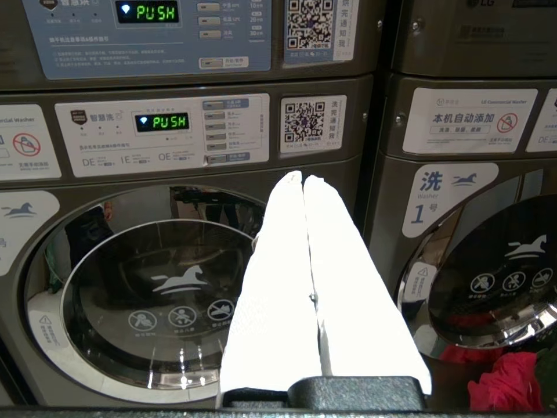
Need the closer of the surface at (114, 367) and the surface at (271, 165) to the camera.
the surface at (271, 165)
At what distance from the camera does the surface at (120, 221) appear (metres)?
~0.607 m
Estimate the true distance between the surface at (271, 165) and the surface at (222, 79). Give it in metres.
~0.155 m
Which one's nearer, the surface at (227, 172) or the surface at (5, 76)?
the surface at (5, 76)
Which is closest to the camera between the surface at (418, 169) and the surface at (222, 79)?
the surface at (222, 79)
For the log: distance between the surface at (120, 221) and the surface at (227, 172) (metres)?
~0.193 m
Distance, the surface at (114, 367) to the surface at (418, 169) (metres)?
~0.718 m
